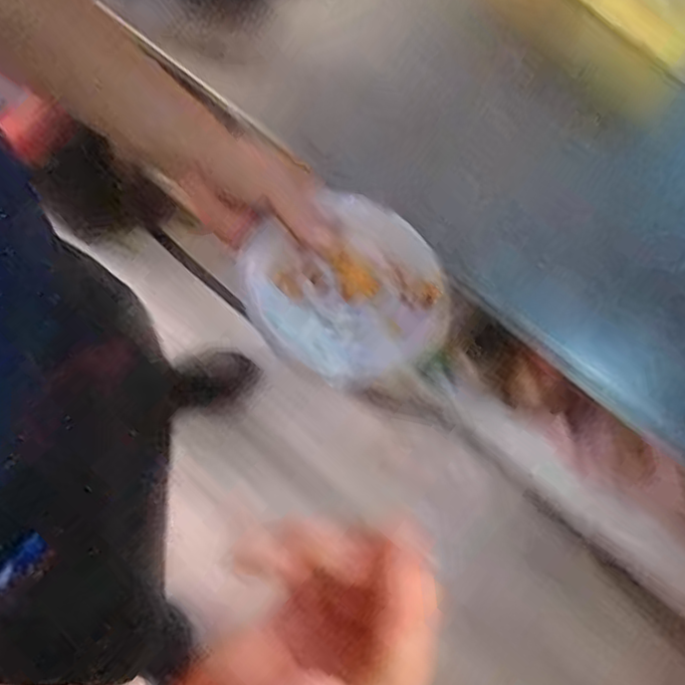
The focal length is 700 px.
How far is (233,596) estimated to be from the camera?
4.454 feet

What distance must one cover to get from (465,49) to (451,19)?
0.041 metres

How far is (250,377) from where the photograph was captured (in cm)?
152.4

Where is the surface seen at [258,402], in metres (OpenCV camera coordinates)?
(-0.182, 0.130, 1.516)

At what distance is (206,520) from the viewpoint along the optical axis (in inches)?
56.23

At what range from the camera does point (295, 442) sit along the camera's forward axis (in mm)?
1500

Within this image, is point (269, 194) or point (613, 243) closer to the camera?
point (269, 194)

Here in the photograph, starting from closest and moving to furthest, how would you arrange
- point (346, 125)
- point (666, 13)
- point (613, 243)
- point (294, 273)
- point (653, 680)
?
1. point (294, 273)
2. point (666, 13)
3. point (613, 243)
4. point (346, 125)
5. point (653, 680)

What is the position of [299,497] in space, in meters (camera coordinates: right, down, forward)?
(-0.090, 0.323, 1.459)

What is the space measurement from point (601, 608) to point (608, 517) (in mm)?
348

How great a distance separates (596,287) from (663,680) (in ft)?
2.619

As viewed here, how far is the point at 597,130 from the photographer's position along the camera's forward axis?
2.823 feet

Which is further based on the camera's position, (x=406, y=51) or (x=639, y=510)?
(x=639, y=510)

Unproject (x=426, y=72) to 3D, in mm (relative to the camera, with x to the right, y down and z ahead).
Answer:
(112, -360, 932)

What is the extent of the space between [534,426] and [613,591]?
0.420 metres

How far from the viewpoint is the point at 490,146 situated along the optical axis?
3.058ft

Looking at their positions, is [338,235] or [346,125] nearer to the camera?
[338,235]

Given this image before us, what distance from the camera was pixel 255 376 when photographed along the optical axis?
1521 mm

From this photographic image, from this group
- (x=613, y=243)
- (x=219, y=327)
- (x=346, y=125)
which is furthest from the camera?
(x=219, y=327)

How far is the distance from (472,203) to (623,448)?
0.441 m

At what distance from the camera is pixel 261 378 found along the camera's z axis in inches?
59.96

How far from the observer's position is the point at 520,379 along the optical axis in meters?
1.122

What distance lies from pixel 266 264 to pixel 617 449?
76.3 cm
